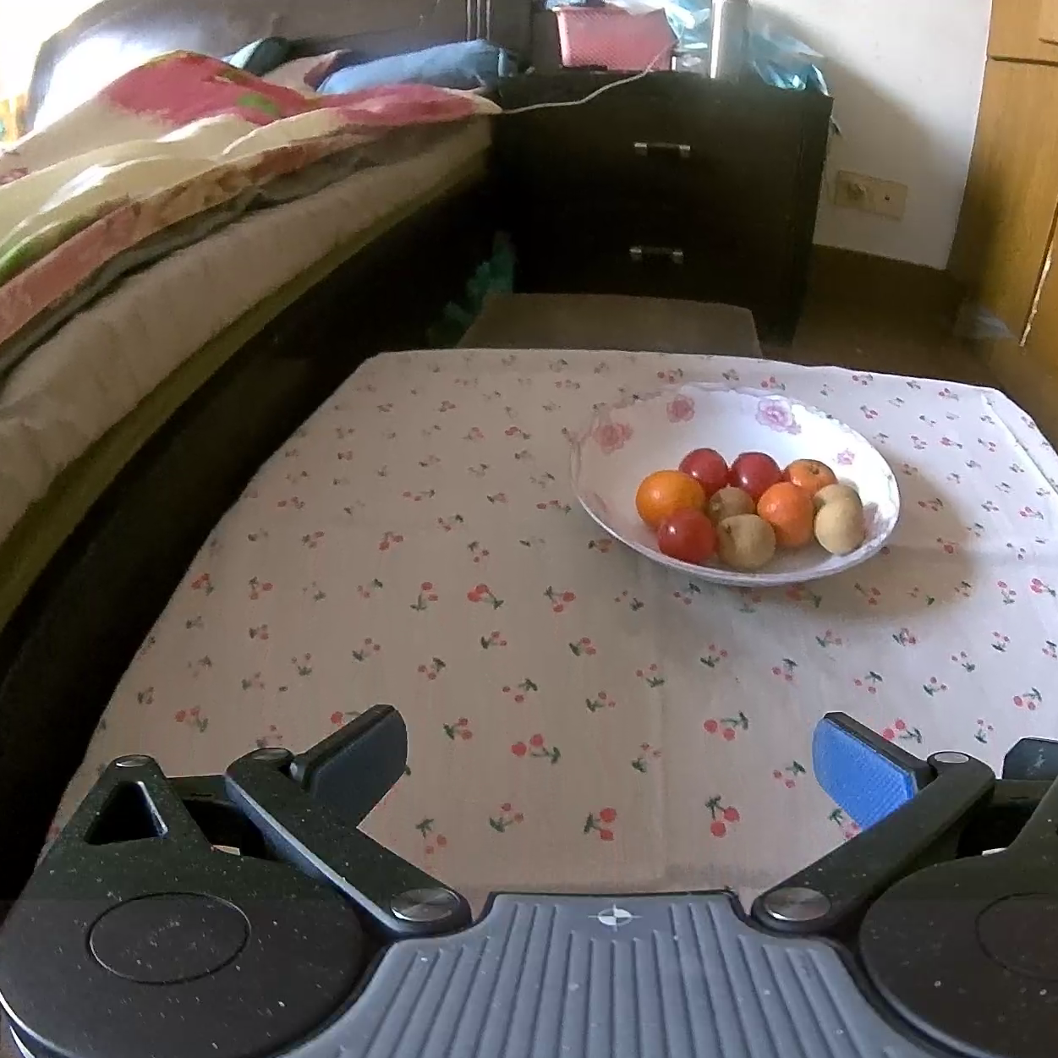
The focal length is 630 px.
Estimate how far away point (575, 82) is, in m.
0.821
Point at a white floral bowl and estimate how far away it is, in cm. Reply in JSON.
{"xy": [637, 436], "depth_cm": 39.2}
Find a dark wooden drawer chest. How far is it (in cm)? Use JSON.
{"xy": [679, 184], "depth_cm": 94.2}
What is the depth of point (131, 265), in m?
0.271
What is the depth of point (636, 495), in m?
0.363
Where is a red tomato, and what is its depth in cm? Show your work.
Pixel: (688, 536)
Edge pixels: (657, 536), (716, 536)
Apparent size = 716 - 657 = 59 px
Real size ≈ 2.9 cm
Distance from the camera = focal length × real size / apparent size = 630 × 2.9 / 59 = 31.0 cm
